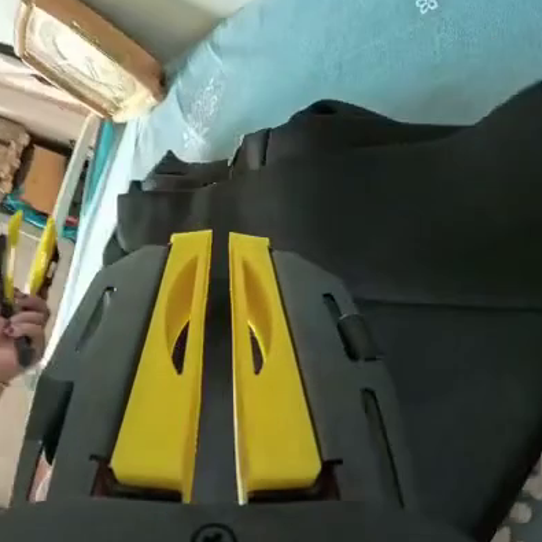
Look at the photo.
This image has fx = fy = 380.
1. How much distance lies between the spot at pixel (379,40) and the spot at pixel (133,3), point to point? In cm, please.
49.3 cm
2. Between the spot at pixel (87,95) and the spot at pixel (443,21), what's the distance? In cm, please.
85.2 cm
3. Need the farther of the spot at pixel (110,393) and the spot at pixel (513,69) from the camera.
the spot at pixel (513,69)
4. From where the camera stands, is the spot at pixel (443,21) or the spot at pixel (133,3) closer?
the spot at pixel (443,21)
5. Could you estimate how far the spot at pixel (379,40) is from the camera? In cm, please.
25.8 cm
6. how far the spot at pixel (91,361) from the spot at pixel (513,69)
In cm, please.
24.0 cm
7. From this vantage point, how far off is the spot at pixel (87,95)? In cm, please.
79.8 cm
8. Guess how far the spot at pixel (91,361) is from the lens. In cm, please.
7.3 cm
